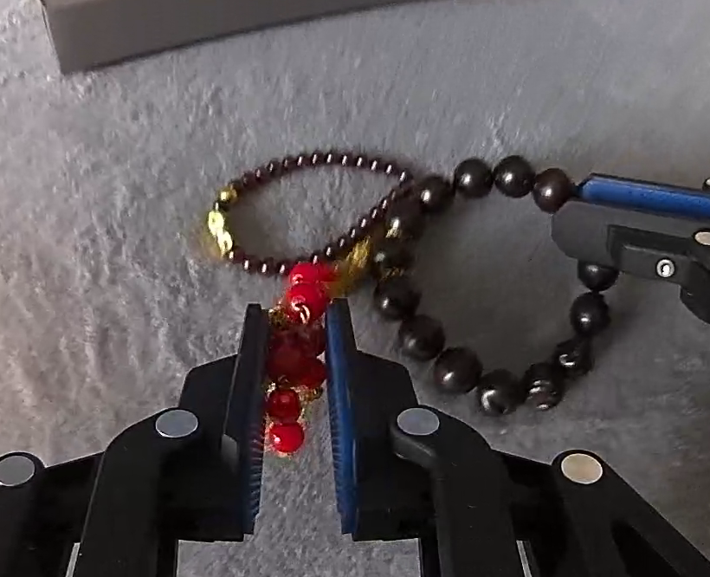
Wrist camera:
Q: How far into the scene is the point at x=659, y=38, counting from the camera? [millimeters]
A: 300 mm
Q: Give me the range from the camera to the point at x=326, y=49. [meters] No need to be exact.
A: 0.23 m
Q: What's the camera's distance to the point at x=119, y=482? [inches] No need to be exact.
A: 3 in
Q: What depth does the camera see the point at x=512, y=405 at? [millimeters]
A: 152 mm
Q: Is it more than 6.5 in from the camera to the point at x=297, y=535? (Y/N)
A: N
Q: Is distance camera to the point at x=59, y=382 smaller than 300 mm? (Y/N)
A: Y
